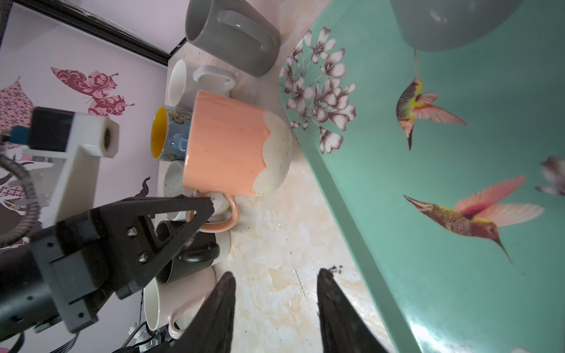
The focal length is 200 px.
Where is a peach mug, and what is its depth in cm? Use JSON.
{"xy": [240, 138], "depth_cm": 16.0}
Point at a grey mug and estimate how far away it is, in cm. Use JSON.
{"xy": [226, 27], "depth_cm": 24.1}
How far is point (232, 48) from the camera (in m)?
0.265
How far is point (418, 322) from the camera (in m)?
0.162
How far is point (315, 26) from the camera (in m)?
0.240
